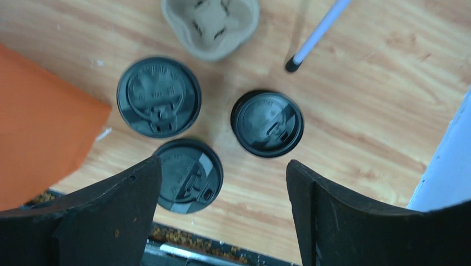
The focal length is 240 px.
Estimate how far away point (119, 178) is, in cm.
10.3
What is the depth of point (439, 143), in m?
0.43
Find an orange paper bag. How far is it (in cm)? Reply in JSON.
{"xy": [53, 117], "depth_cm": 28.9}
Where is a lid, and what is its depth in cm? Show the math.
Pixel: (159, 91)
Opposite edges: (117, 97), (201, 97)
Size in pixels = 201 - 117 = 84 px
Actual size ~ 8.6 cm
Depth = focal length * actual size / size in pixels = 240 * 8.6 / 84 = 24.6 cm
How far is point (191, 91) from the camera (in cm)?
25.0
